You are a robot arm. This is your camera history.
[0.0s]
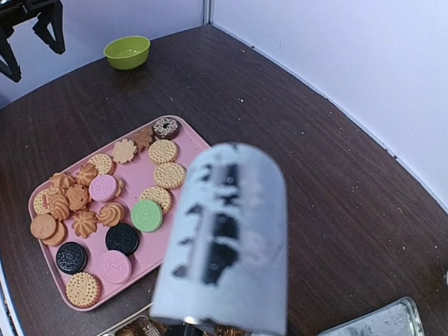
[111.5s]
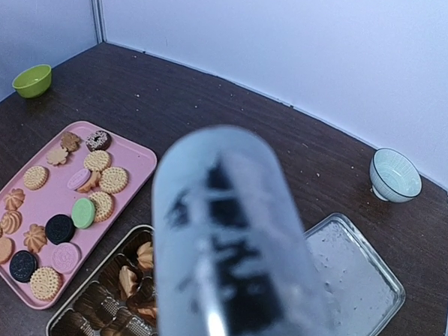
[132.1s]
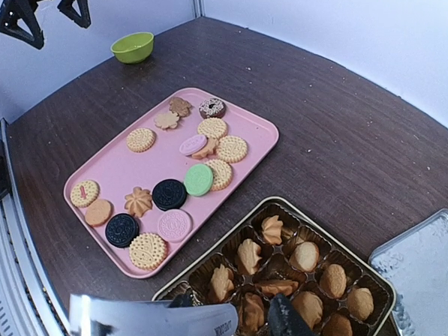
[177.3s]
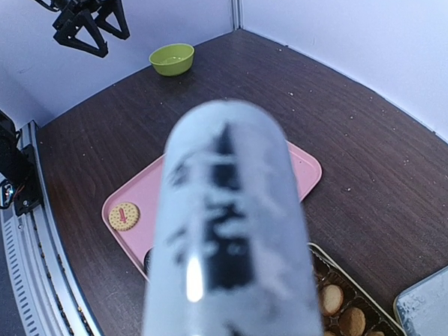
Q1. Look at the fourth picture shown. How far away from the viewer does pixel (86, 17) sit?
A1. 10.6 inches

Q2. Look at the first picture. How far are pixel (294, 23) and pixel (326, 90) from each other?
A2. 7.2 inches

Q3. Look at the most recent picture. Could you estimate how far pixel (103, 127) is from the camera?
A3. 19.9 inches

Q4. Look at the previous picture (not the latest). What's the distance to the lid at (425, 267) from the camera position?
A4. 9.7 inches

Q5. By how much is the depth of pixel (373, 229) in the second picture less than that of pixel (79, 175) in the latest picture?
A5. 2.5 inches

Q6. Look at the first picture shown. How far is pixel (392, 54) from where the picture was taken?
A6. 14.8 inches

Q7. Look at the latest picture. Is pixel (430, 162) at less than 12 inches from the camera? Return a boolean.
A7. False

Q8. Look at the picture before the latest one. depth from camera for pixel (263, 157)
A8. 14.4 inches

